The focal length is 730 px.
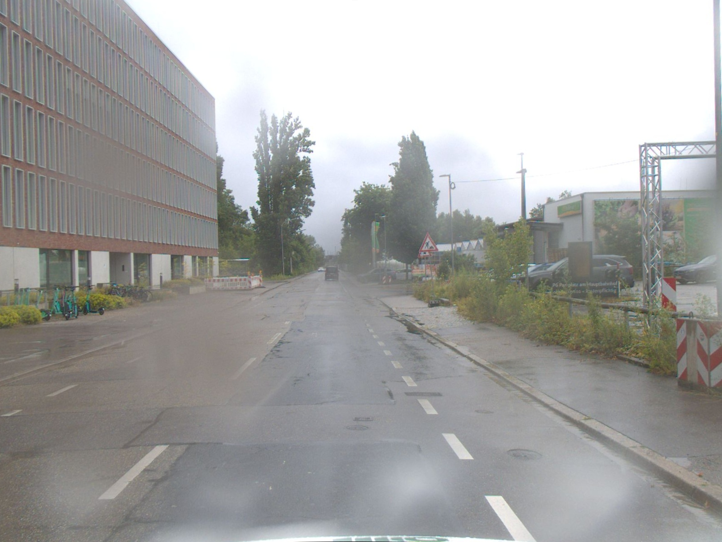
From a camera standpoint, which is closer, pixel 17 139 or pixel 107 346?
pixel 107 346

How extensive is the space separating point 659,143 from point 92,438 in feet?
36.3

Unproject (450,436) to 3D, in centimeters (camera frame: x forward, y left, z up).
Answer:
(708, -87, -153)

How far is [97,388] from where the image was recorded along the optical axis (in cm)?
1099

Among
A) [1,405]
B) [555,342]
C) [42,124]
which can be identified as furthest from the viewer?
[42,124]

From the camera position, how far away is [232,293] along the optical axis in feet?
209

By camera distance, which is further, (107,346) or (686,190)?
(686,190)

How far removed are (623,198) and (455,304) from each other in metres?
48.9

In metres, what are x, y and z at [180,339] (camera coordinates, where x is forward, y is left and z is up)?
(19.69, 4.88, -1.76)

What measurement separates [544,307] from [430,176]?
58.2 m

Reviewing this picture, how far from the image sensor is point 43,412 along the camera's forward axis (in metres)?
9.06

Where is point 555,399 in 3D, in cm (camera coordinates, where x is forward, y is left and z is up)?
(909, -242, -152)

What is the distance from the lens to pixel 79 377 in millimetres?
12399

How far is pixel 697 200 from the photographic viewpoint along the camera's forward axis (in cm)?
7330

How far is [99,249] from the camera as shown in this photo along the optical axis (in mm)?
48960

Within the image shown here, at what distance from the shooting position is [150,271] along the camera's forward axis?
6109 centimetres

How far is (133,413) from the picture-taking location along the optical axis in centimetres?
871

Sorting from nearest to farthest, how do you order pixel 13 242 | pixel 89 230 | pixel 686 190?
pixel 13 242, pixel 89 230, pixel 686 190

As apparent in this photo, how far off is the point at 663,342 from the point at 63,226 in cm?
3963

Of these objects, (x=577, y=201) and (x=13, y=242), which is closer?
(x=13, y=242)

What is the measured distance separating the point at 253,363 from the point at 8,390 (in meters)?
3.99

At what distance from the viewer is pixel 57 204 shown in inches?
1667

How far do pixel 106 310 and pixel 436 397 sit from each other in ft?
78.9
